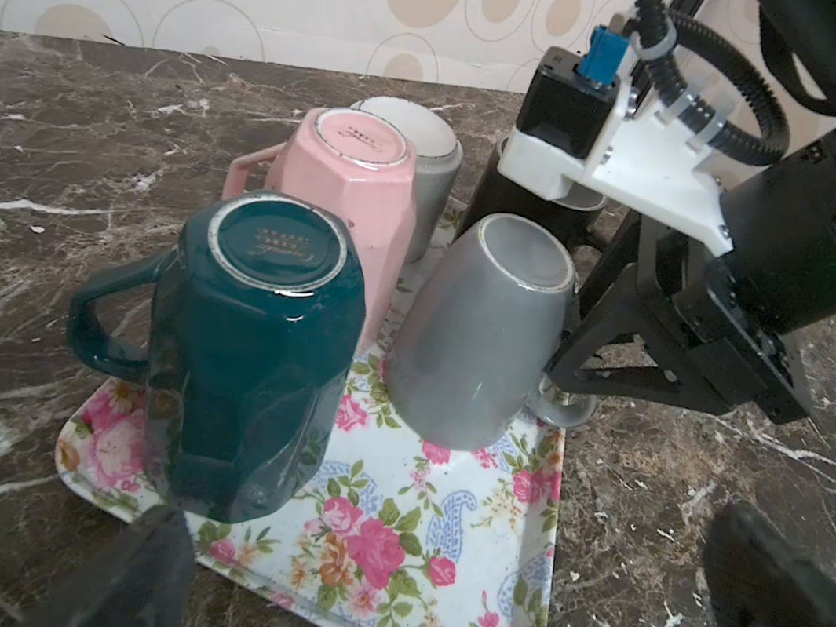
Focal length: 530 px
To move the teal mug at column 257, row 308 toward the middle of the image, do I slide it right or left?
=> Right
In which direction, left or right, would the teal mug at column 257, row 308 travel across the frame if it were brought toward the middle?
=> Right
